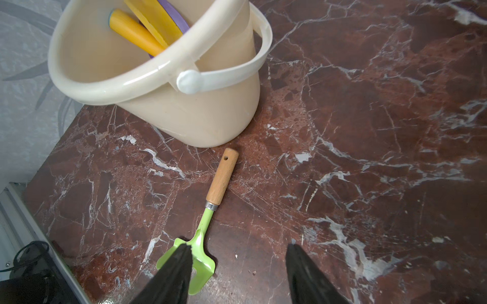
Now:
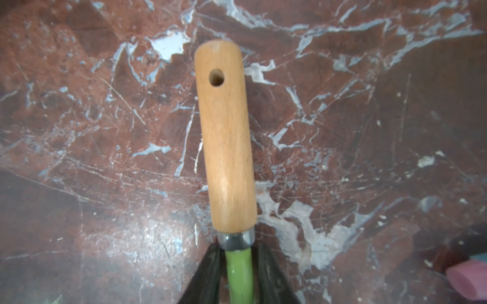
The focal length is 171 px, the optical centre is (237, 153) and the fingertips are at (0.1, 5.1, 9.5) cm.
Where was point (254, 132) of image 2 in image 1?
[337, 200]
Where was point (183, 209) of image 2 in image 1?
[298, 226]
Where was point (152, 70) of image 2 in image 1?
[293, 165]
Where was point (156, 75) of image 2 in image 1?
[295, 167]
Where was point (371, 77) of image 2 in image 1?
[401, 189]
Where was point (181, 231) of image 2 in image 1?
[295, 236]
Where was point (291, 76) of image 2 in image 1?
[358, 180]
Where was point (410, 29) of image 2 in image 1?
[424, 171]
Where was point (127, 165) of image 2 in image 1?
[276, 200]
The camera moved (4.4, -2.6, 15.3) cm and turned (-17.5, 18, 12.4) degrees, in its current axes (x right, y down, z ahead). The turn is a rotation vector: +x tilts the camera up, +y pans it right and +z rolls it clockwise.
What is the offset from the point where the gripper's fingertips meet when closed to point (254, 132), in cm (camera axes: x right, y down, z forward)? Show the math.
Match in image 1: (337, 200)
Lens distortion: small, but non-square pixels can throw off triangulation
Estimated depth: about 9.7 cm
Right of the camera = (x - centre x) * depth / focal length = (254 - 237) * 9.7 / 171 = 1.0 cm
Down from the camera = (y - centre y) * depth / focal length = (132 - 153) * 9.7 / 171 = -1.2 cm
From the fingertips = (right, down, depth) - fingertips = (1.0, -1.2, 9.7) - (0.1, 5.1, 9.5) = (0.9, -6.3, 0.2) cm
Between the fingers? no
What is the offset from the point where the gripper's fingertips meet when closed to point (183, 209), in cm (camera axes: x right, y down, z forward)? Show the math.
Match in image 1: (298, 226)
Lens distortion: small
With the camera's turn undone = (298, 226) rotated by (17.5, -18, -12.4) degrees = (247, 160)
Shift in x = 247 - 183 = 64 px
Pixels from centre = 247 - 237 = 10 px
Depth = (focal length * move right - pixels from centre * move ahead) / shift = (171 * 4.4 - 10 * 15.3) / 64 = (752.4 - 153) / 64 = 599.4 / 64 = 9.4 cm
Right of the camera: about -3.0 cm
Down from the camera: about 2.9 cm
From the fingertips = (right, down, depth) - fingertips = (-3.0, 2.9, 9.4) - (0.1, 5.1, 9.5) = (-3.1, -2.2, -0.1) cm
Between the fingers? no
